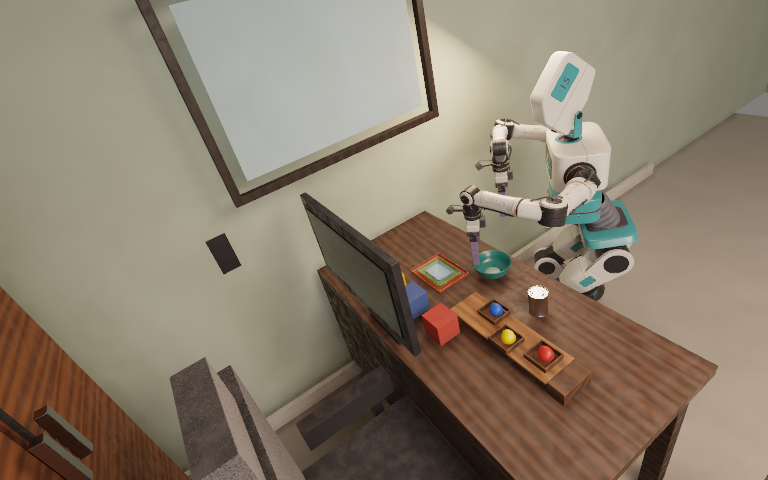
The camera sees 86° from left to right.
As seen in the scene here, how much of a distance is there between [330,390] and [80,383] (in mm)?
1203

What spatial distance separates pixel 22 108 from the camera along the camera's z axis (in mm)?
1180

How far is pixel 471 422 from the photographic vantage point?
3.858ft

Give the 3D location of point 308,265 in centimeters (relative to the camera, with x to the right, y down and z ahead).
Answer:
(-35.4, 12.0, 191.7)

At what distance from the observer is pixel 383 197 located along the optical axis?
2002mm

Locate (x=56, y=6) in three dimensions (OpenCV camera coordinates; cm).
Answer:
(-91.1, -65.0, 113.8)

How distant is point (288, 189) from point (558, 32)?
1.700 m

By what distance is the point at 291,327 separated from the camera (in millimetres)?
2001

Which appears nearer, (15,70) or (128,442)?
(15,70)

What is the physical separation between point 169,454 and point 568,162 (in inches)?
85.09

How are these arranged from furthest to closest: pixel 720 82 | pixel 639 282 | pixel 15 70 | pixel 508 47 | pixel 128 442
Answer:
pixel 720 82
pixel 639 282
pixel 508 47
pixel 128 442
pixel 15 70

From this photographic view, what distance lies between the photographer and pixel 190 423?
30.32 inches

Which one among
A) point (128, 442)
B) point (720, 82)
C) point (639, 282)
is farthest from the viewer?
point (720, 82)

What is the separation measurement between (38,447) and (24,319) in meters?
0.503

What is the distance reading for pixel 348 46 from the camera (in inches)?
55.75

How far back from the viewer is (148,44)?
1.280 m

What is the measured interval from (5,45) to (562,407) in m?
1.833

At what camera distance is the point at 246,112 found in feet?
4.326

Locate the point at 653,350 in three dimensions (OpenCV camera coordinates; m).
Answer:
(0.815, 0.334, 1.236)

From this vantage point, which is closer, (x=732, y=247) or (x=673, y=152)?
(x=732, y=247)

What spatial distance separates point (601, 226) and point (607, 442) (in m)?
0.993

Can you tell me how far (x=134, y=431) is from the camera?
1.531 m

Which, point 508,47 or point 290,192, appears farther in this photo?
point 508,47
